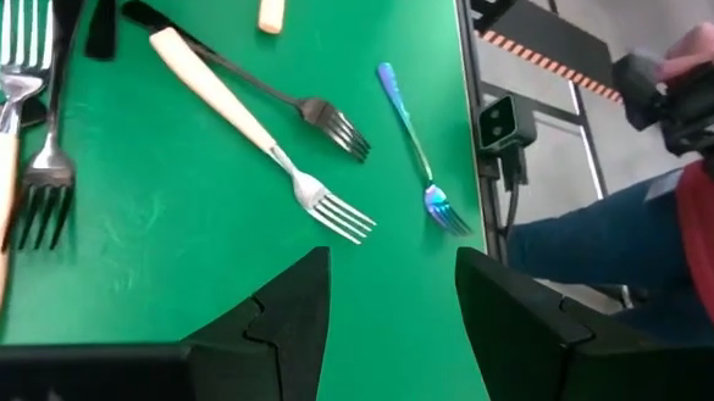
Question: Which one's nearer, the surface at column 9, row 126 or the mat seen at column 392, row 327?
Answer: The surface at column 9, row 126.

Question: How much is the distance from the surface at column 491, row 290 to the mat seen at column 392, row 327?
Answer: About 20.9 centimetres.

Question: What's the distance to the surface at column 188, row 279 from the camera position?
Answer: About 23.5 centimetres.

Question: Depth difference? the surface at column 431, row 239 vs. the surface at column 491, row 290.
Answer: About 23.8 centimetres.

